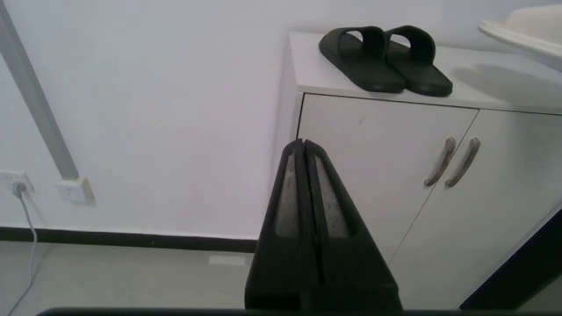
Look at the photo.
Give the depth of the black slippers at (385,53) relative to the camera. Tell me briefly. From the viewpoint of this photo, the black slippers at (385,53) is 0.462 meters away.
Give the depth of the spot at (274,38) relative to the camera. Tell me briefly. From the viewpoint of this photo, the spot at (274,38) is 0.617 meters away.
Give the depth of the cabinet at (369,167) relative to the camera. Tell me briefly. From the viewpoint of this photo, the cabinet at (369,167) is 0.457 meters away.
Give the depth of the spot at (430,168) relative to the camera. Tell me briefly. From the viewpoint of this photo, the spot at (430,168) is 0.470 meters away.
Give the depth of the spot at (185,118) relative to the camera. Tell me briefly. From the viewpoint of this photo, the spot at (185,118) is 0.722 meters away.
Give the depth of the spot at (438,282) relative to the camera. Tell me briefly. From the viewpoint of this photo, the spot at (438,282) is 0.702 meters away.
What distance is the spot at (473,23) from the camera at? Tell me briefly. The spot at (473,23) has a depth from the camera of 0.608 meters.
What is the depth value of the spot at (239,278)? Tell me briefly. Seen from the camera, the spot at (239,278) lies at a depth of 0.969 meters.
